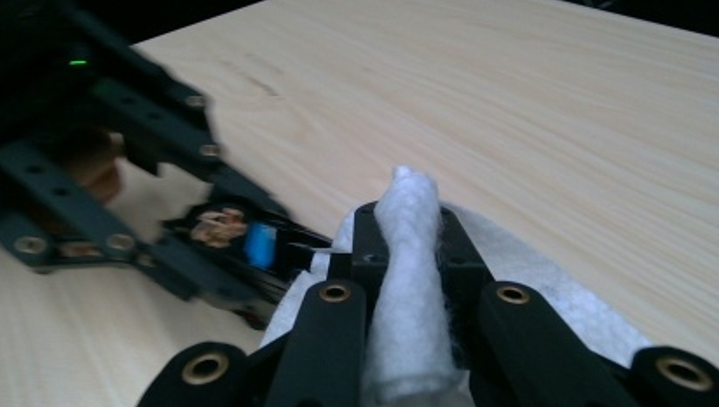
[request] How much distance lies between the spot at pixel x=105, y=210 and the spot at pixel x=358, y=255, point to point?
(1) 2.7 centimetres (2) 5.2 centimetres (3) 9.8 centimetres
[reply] (3) 9.8 centimetres
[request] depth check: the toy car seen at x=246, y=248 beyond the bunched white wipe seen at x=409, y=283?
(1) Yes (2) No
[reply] (1) Yes
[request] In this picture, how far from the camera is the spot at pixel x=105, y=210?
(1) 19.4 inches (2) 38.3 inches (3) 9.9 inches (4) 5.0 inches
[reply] (4) 5.0 inches
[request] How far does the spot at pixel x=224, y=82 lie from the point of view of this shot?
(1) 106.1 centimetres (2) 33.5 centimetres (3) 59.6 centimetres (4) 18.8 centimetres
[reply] (2) 33.5 centimetres
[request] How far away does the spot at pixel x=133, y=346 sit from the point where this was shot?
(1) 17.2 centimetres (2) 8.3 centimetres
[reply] (1) 17.2 centimetres
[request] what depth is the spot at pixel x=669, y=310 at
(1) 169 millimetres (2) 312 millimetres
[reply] (1) 169 millimetres
